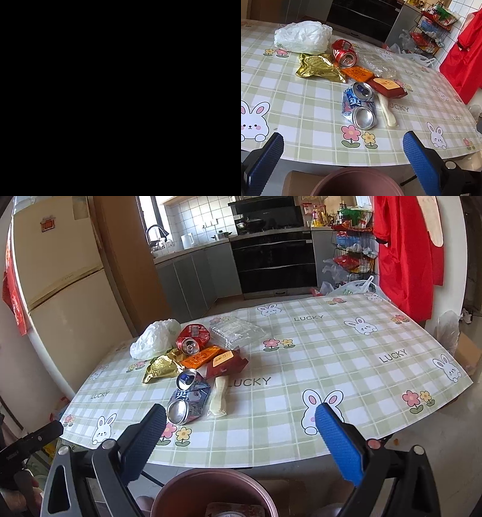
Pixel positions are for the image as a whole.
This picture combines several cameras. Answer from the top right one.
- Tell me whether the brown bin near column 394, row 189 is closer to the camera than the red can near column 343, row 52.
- Yes
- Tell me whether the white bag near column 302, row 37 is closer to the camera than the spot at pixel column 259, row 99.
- No
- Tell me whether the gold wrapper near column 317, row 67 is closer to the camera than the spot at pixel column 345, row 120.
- No
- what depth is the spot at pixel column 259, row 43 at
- Roughly 39.8 cm
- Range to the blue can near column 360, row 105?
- Roughly 37.0 cm
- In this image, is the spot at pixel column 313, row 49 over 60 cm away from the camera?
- No
